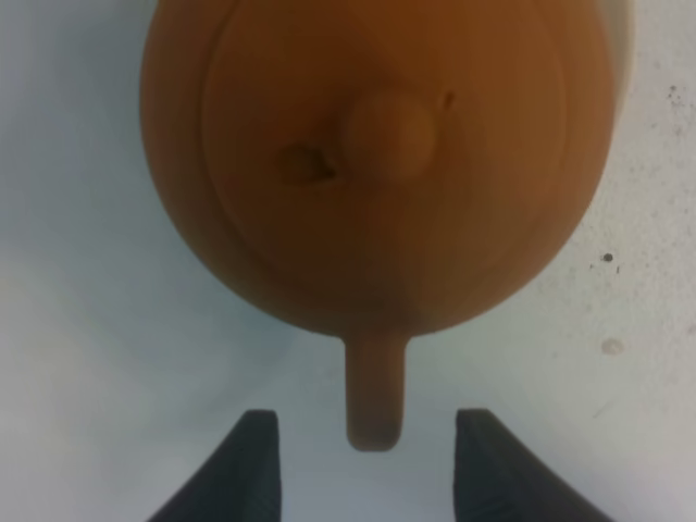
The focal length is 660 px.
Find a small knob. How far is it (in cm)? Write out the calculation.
Position in the image: (387, 127)
Edge pixels: (340, 137), (436, 137)
Span in the image = 436 - 340 = 96 px
Actual span ~ 1.5 cm
Depth = focal length * actual span / span in the image = 660 * 1.5 / 96 = 10.3 cm
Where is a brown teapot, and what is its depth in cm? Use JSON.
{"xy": [375, 165], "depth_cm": 10.3}
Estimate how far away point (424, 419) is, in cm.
21.0
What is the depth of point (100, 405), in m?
0.209
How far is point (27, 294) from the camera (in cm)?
19.4
